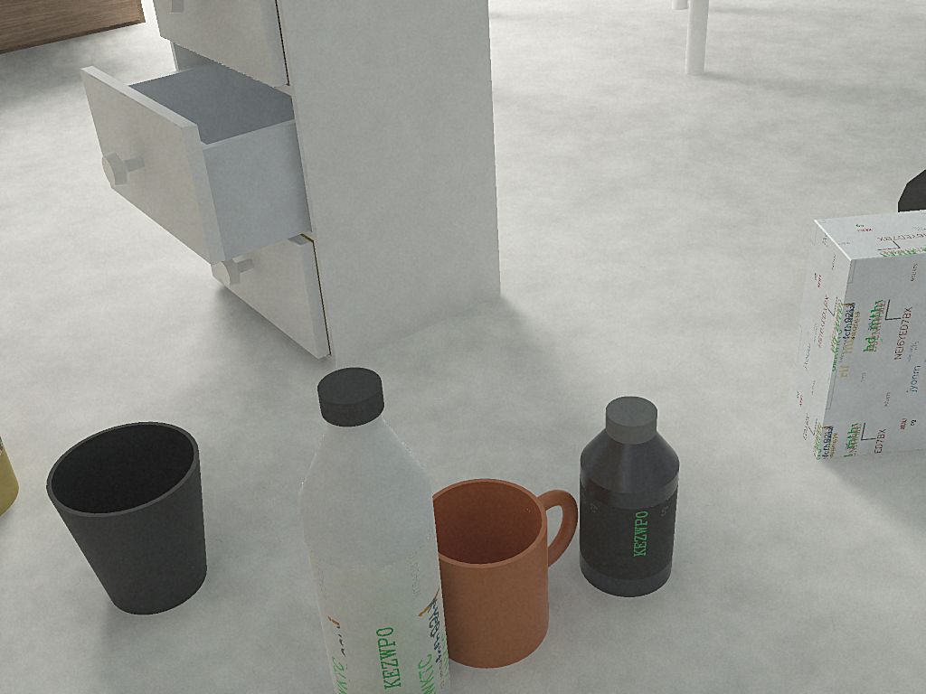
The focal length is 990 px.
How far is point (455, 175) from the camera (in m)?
0.860
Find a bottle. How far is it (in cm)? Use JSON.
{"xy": [628, 501], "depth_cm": 58.1}
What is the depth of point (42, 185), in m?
1.258
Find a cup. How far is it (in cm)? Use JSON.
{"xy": [144, 539], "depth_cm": 59.0}
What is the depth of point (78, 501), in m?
0.630
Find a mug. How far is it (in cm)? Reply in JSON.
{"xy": [502, 593], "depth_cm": 55.2}
